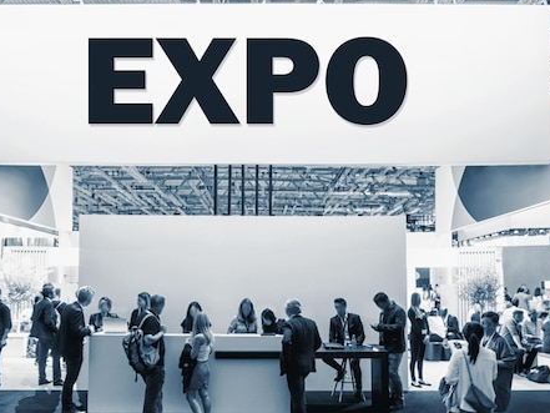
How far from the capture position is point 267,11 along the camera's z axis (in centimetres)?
592

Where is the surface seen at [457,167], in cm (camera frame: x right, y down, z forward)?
(346, -74, 1298)

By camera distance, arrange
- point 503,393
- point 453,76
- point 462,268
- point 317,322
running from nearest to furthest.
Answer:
1. point 503,393
2. point 453,76
3. point 317,322
4. point 462,268

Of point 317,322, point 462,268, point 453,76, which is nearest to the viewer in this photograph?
point 453,76

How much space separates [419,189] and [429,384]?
44.4 feet

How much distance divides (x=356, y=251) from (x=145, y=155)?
15.6 feet

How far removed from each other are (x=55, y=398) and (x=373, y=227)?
4926mm

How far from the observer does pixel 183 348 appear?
6797mm

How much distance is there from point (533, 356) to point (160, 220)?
6.48 metres

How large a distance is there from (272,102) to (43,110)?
2.00 m

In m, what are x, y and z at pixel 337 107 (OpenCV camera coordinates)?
(0.54, -0.86, 5.91)

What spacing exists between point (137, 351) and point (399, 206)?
72.5 ft

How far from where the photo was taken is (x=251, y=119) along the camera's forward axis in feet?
19.1

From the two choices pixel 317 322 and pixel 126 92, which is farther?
pixel 317 322

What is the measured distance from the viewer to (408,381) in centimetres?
966

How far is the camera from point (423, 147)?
5.93 metres

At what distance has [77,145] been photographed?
5.76m

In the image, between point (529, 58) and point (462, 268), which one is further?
point (462, 268)

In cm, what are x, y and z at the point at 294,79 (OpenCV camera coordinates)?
(17, -112, 590)

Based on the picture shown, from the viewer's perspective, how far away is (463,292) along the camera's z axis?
1567cm

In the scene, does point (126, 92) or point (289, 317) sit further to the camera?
point (289, 317)

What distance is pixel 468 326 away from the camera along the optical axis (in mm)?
4739

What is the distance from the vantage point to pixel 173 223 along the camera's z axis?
976 cm
